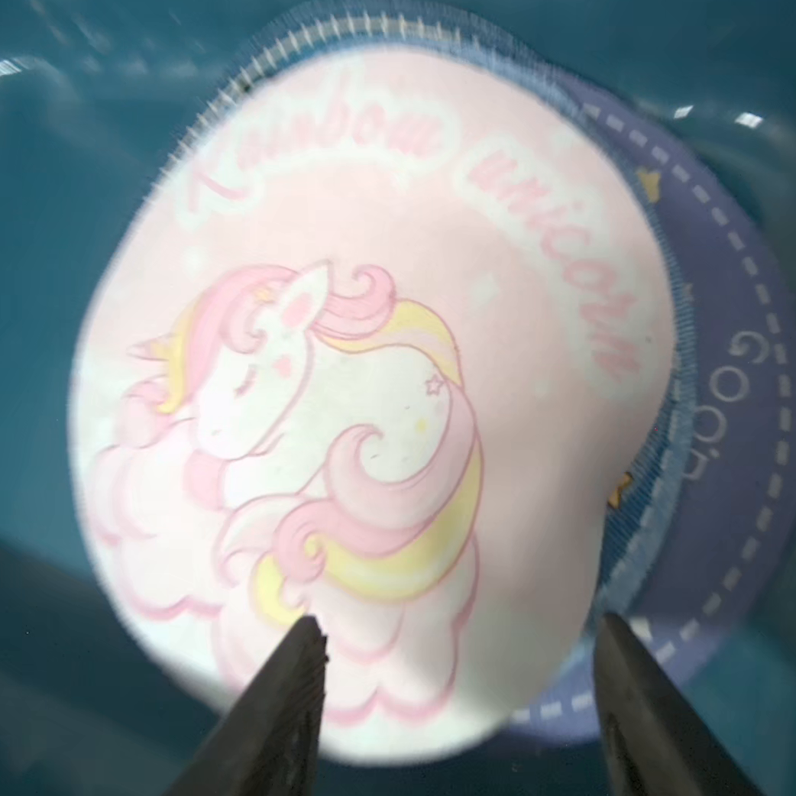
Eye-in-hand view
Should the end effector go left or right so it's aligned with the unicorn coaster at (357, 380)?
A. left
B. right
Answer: A
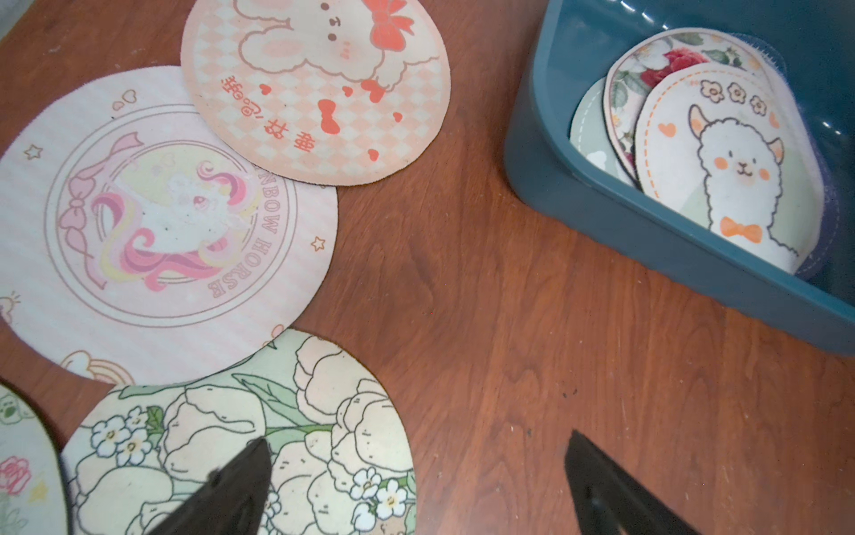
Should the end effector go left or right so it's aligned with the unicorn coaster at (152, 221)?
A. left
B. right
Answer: A
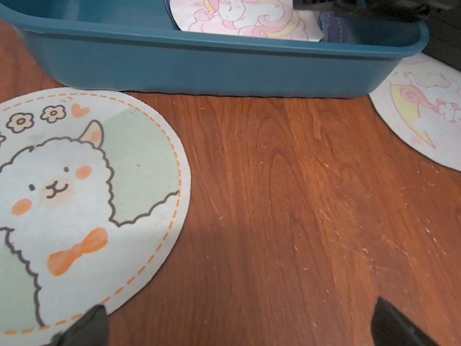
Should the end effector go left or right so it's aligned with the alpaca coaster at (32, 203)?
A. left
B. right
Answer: A
